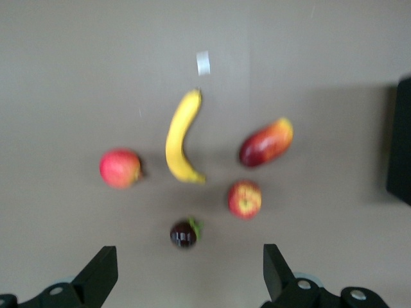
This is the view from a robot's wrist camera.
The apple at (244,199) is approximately 6.8 centimeters in width.
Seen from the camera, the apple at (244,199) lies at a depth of 49.6 centimeters.
